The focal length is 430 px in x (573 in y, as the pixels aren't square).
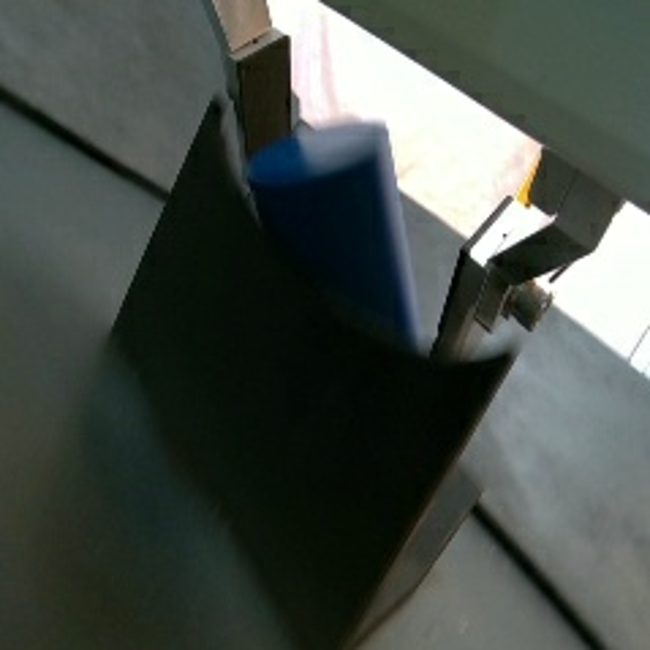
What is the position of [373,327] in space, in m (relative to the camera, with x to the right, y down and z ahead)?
(0.012, 0.001, 0.109)

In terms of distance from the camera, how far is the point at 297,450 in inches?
4.49

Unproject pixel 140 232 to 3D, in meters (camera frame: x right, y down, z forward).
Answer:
(-0.120, -0.045, 0.275)

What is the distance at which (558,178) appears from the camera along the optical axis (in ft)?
0.283

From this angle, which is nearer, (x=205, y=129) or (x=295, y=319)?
(x=295, y=319)

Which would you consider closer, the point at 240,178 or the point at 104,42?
the point at 240,178

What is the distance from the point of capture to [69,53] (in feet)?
1.036

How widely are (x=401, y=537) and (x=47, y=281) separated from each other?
13.9 cm

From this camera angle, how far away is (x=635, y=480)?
0.313m

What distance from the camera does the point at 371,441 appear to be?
0.104 metres

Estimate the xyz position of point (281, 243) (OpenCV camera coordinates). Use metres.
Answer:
(-0.013, -0.018, 0.127)

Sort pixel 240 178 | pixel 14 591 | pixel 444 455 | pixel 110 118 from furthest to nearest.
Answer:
1. pixel 110 118
2. pixel 240 178
3. pixel 444 455
4. pixel 14 591

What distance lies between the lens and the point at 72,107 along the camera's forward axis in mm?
314

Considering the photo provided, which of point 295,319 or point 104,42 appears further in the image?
point 104,42

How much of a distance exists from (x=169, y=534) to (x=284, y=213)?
0.072 metres

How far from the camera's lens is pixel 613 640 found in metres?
0.253

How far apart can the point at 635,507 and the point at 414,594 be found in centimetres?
23.3

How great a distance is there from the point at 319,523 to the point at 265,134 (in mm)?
94

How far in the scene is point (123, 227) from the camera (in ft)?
0.852

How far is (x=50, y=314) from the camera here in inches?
5.47

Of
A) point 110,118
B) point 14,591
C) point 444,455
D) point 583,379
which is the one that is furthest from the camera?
point 583,379

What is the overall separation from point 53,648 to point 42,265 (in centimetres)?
12.4

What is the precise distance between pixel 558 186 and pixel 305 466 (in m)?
0.076
